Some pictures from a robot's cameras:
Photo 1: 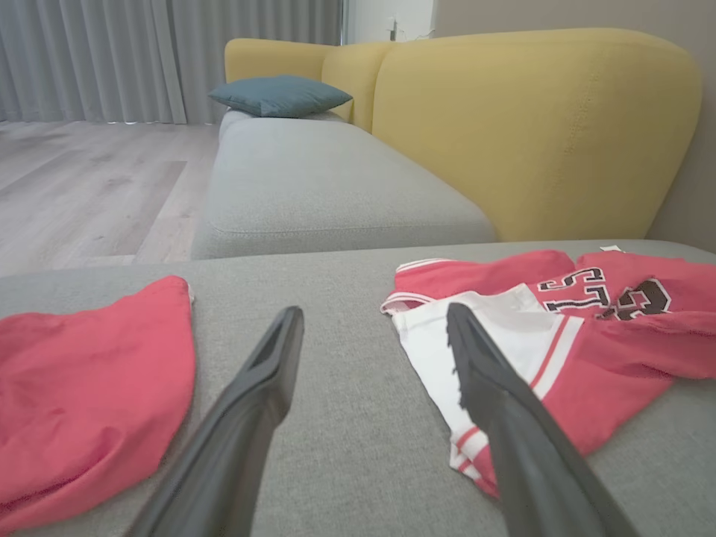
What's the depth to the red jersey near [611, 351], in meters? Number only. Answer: 0.255
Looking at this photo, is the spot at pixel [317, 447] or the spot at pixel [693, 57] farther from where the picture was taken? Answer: spot at pixel [693, 57]
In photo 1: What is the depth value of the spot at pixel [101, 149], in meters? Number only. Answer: 2.319
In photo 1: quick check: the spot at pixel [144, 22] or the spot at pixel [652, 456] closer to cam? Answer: spot at pixel [652, 456]
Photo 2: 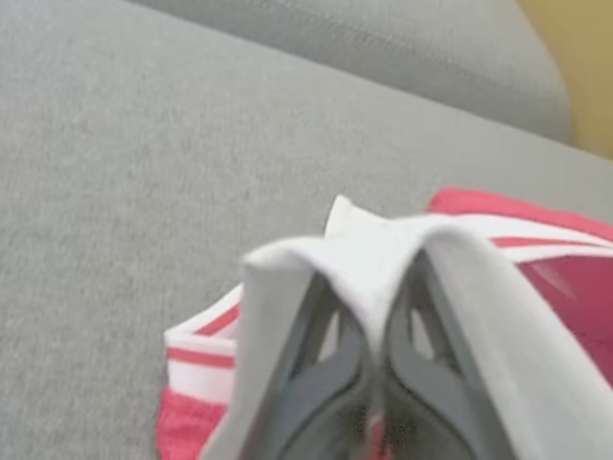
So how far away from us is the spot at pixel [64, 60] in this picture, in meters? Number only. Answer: 0.323
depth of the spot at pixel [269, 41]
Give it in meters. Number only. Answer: 0.586
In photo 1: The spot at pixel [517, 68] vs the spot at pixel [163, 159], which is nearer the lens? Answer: spot at pixel [517, 68]
